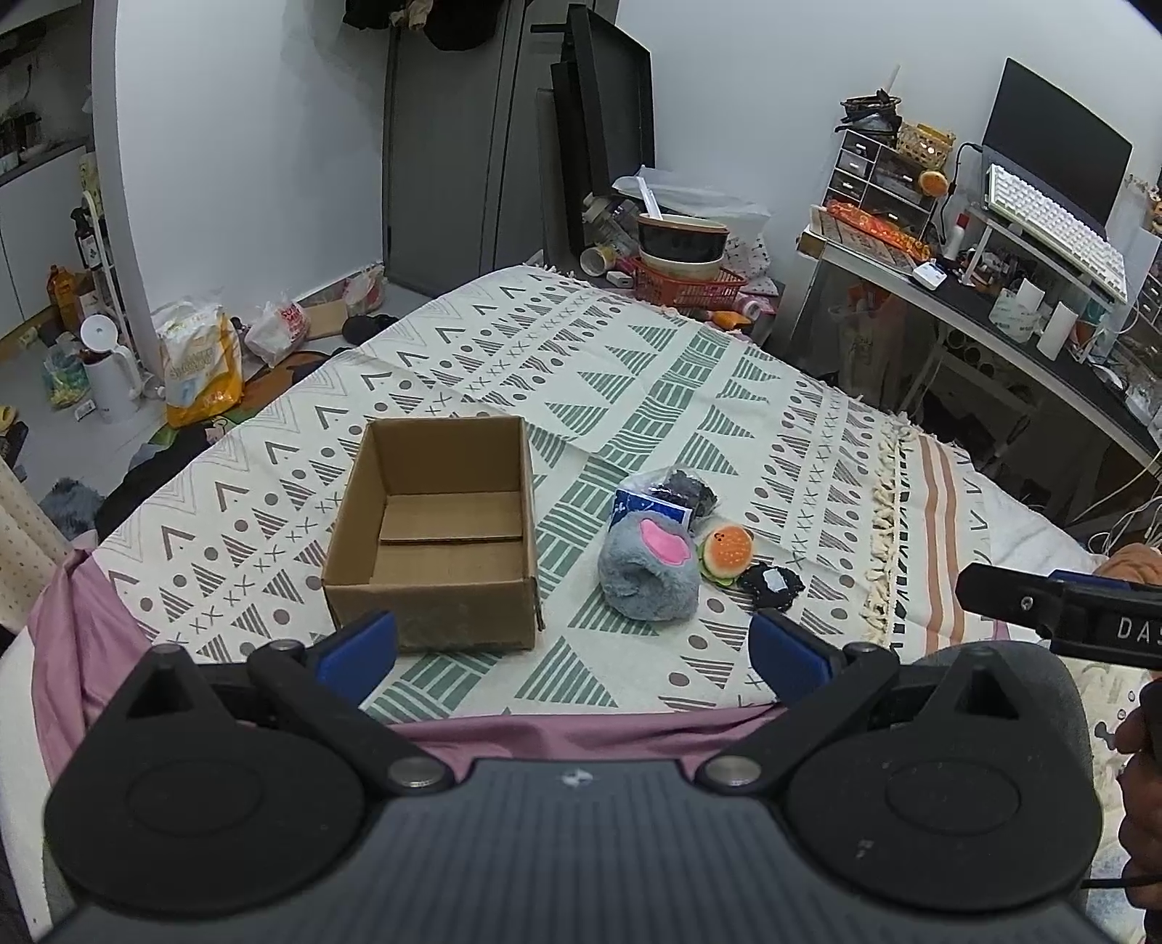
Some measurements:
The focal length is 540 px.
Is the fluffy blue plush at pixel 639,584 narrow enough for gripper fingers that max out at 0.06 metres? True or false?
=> false
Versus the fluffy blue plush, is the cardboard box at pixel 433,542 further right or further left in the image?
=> left
